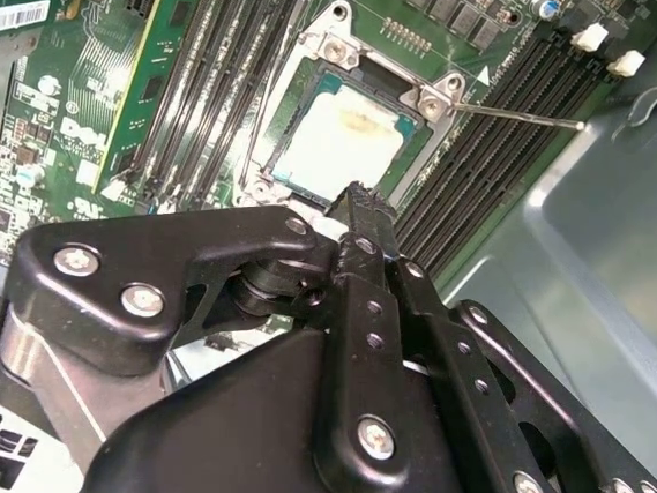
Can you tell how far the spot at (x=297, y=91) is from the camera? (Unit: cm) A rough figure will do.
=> It's 19 cm away.
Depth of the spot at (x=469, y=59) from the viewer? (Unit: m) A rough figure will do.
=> The camera is 0.19 m from the spot at (x=469, y=59).
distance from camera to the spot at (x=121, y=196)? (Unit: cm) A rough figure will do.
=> Its depth is about 22 cm.
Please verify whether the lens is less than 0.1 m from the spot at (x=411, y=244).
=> No
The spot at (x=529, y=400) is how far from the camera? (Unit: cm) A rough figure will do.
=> 10 cm.
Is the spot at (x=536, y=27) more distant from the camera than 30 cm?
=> No
